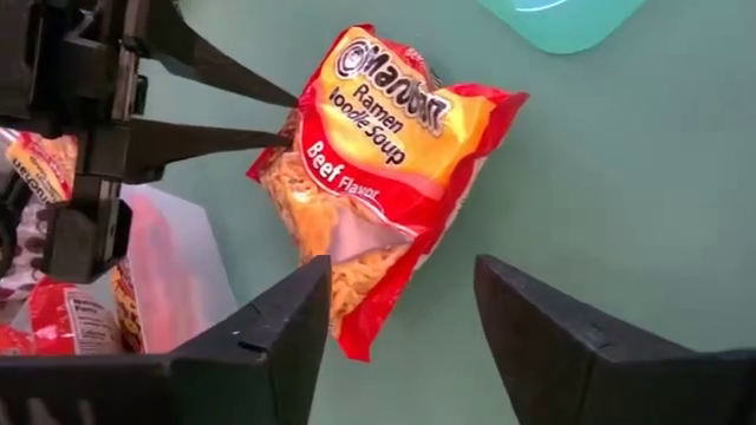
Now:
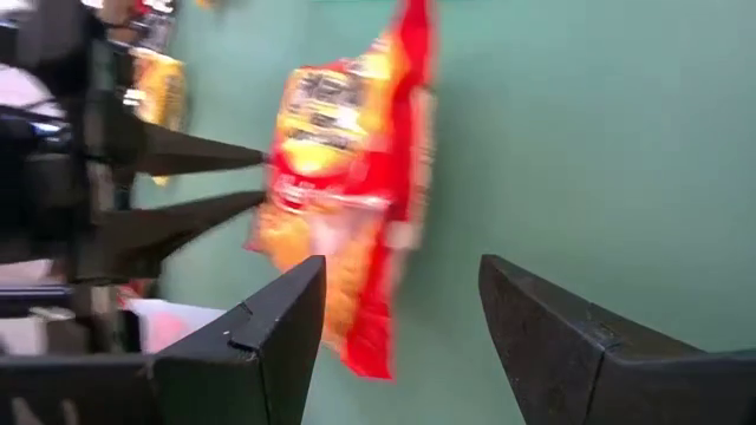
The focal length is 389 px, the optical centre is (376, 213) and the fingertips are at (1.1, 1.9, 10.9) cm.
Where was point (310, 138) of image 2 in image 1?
[352, 115]
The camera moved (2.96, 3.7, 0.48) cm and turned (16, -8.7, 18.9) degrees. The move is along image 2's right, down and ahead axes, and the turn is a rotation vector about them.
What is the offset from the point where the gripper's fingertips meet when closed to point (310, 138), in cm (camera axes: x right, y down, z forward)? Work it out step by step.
In image 1: (352, 115)
Lens distortion: small
With the camera's turn undone = (352, 115) rotated by (-16, 8.7, -18.9) degrees = (398, 227)
Parallax in y = 227 - 138 = 89 px
Pixels from centre = 227 - 213 = 14 px
Depth = (focal length * move down - pixels from centre * move ahead) / parallax = (389 * 3.7 - 14 * 0.48) / 89 = (1439.3 - 6.72) / 89 = 1432.58 / 89 = 16.1 cm
Right of the camera = (x - centre x) * depth / focal length = (310 - 376) * 16.1 / 389 = -2.7 cm
Down from the camera = (y - centre y) * depth / focal length = (138 - 213) * 16.1 / 389 = -3.1 cm
From the fingertips = (right, down, depth) - fingertips = (-2.7, -3.1, 16.1) - (1.1, 1.9, 10.9) = (-3.8, -5.0, 5.2) cm
Between the fingers? no
